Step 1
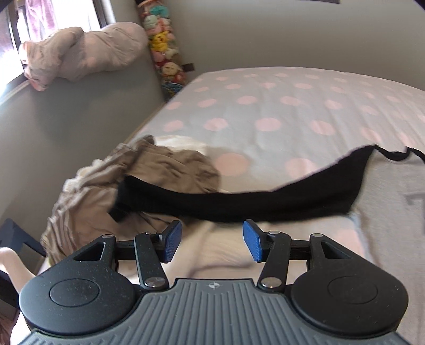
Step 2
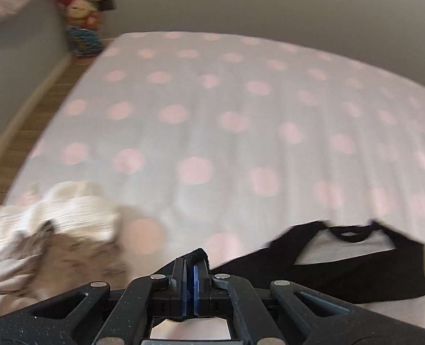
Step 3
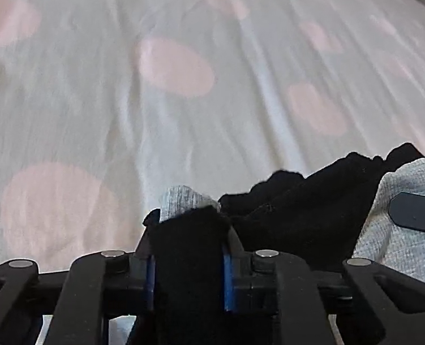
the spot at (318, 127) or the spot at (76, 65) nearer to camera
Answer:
The spot at (76, 65)
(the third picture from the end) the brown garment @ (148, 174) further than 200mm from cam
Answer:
Yes
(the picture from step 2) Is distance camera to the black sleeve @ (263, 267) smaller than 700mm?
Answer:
Yes
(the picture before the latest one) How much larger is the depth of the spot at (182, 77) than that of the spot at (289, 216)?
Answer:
Roughly 252mm
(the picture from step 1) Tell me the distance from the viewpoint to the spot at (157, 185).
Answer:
Roughly 296mm
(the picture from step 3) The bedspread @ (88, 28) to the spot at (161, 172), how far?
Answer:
Roughly 147mm
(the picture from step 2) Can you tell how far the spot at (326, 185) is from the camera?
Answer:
Roughly 566mm
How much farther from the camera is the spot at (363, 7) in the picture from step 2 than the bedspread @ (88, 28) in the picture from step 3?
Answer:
976mm
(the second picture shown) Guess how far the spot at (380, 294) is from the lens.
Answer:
Roughly 424mm
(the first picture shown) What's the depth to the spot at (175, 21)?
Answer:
Roughly 1426mm
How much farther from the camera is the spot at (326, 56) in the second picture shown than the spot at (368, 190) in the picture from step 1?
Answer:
641mm
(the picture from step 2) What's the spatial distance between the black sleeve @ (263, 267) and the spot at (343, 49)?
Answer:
Roughly 1708mm
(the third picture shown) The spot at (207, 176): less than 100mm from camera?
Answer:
No
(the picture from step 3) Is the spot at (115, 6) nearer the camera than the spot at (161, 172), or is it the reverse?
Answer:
The spot at (161, 172)
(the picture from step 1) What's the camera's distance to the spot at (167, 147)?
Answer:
Roughly 351mm
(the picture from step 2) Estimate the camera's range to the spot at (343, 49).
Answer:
Roughly 1563mm
